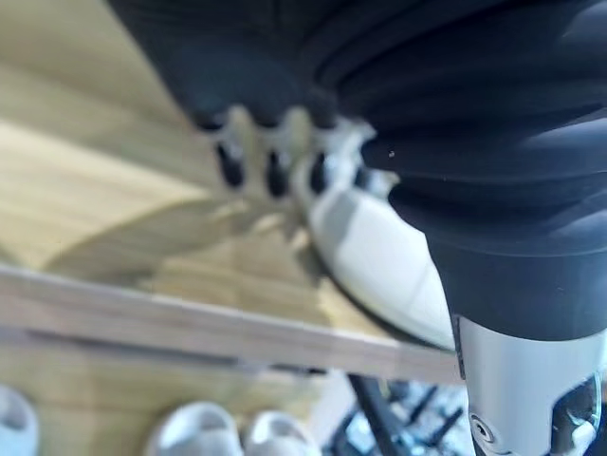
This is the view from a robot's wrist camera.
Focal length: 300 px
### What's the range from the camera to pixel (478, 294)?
9 cm

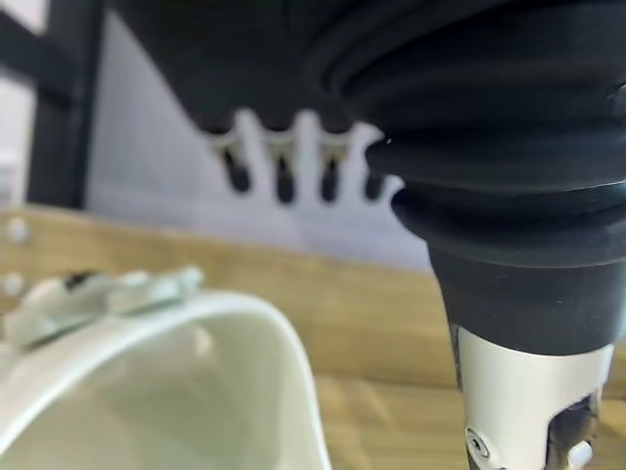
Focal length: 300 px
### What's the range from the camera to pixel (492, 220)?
7 cm

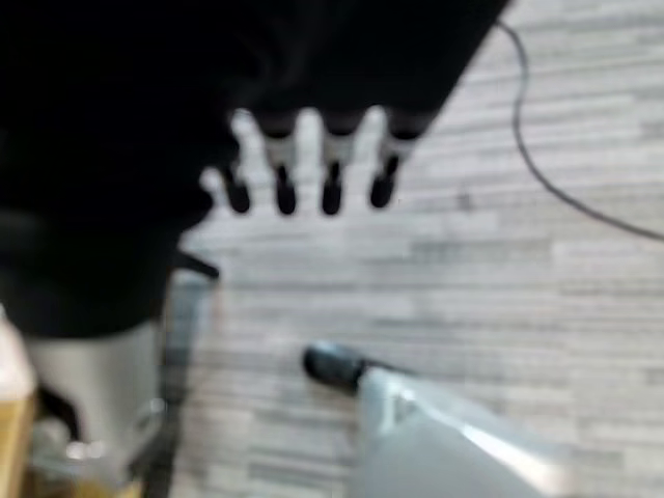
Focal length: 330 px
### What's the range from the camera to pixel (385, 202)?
17 cm

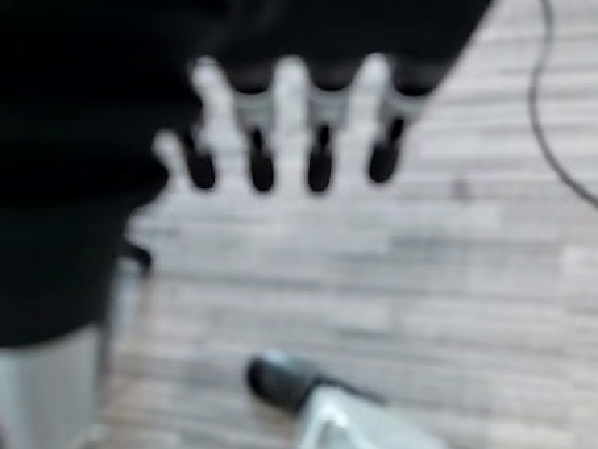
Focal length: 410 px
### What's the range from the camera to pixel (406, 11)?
8 cm

